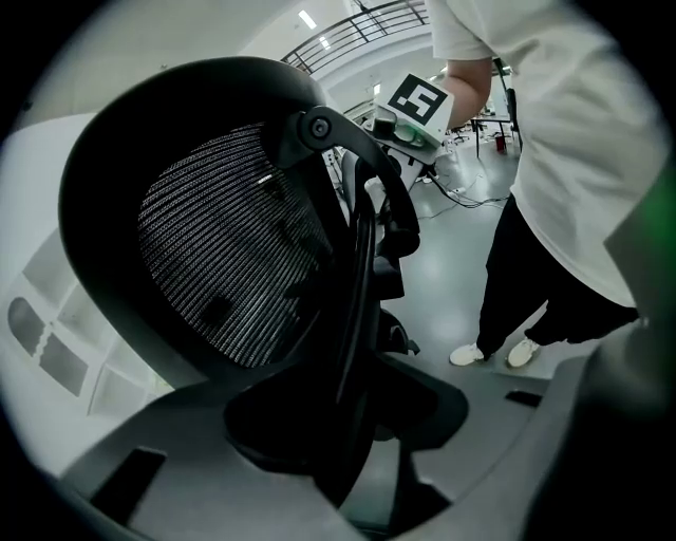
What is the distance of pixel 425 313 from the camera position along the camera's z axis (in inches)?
40.56

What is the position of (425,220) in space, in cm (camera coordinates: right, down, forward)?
(100.2, -58.4, 171.7)

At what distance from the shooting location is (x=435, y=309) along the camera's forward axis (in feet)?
3.30

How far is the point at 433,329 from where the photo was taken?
92.0 centimetres

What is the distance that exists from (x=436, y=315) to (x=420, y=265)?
1.655 feet

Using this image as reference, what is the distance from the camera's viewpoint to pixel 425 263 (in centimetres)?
132.5

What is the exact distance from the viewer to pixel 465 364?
0.67m

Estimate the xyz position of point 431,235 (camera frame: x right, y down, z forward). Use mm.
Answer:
(943, -357, 1504)

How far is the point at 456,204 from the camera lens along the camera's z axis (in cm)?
159.2

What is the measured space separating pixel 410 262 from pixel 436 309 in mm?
547

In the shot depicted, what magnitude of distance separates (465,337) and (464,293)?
0.33 metres

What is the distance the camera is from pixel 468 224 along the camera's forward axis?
130.7 cm

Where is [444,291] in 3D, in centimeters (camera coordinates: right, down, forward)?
(76.8, 16.2, 105.6)

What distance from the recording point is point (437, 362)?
76.8 cm

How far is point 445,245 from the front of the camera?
131.8cm
